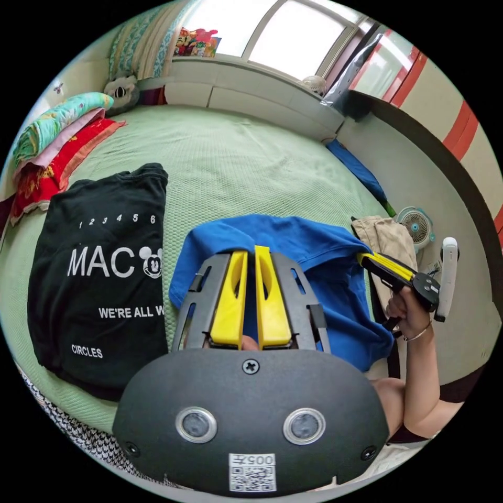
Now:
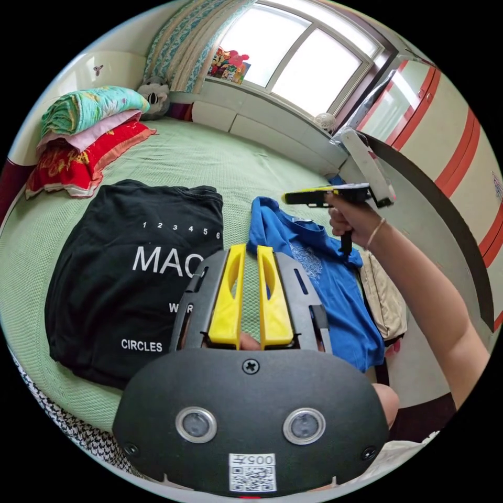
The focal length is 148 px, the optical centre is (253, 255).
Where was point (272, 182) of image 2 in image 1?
[253, 149]
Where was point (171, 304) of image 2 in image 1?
[101, 309]
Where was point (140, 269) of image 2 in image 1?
[71, 274]
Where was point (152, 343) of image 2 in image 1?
[92, 349]
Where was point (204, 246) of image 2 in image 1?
[135, 236]
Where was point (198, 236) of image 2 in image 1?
[127, 225]
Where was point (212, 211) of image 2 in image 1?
[149, 191]
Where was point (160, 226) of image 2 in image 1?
[91, 222]
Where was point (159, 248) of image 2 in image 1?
[86, 248]
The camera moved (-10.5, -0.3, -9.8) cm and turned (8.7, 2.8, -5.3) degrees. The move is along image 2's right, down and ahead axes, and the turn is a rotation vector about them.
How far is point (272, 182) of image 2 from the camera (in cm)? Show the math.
Same point in image 1: (253, 149)
Lens distortion: too large to triangulate
Estimated depth ≈ 78.2 cm
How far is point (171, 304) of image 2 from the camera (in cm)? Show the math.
Same point in image 1: (101, 309)
Lens distortion: too large to triangulate
Estimated depth ≈ 21.0 cm
